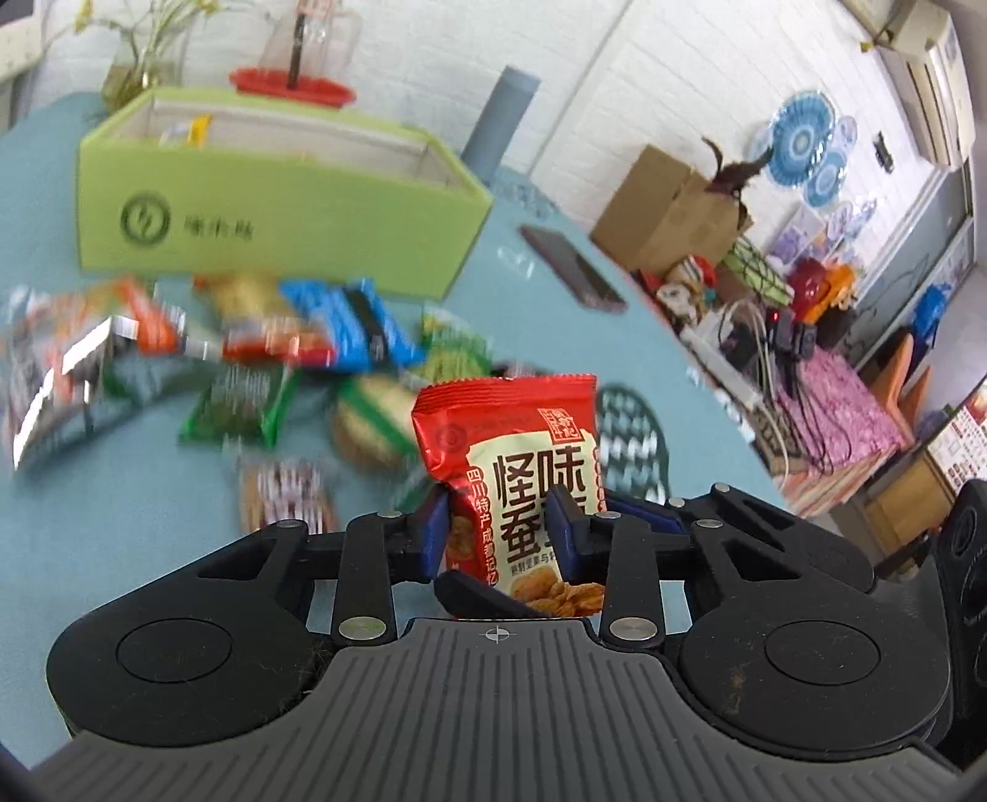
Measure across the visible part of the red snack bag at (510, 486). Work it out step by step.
Real size ≈ 6.7 cm
Endpoints: (502, 378), (517, 578)
Size in the image = √((517 − 502)² + (578 − 378)²) = 201 px
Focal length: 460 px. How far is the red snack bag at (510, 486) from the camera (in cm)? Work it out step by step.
Depth = focal length × real size ÷ size in the image = 460 × 6.7 ÷ 201 = 15.3 cm
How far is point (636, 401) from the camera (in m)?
0.387
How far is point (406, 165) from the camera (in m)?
0.403
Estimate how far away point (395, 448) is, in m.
0.211
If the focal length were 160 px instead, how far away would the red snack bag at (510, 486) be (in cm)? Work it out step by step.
Depth = focal length × real size ÷ size in the image = 160 × 6.7 ÷ 201 = 5.3 cm
